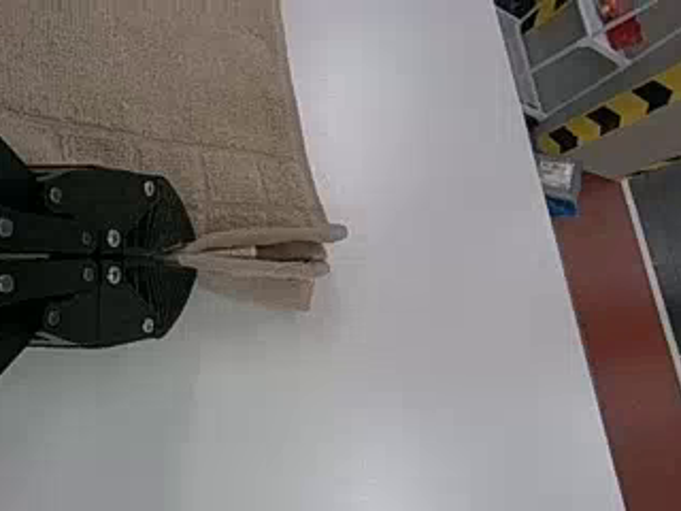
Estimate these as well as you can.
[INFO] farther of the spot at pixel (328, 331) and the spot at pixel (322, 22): spot at pixel (322, 22)
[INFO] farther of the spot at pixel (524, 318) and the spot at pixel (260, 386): spot at pixel (524, 318)
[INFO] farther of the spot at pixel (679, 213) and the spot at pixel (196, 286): spot at pixel (679, 213)
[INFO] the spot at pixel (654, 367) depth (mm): 2316
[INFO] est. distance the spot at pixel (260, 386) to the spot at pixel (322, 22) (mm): 254
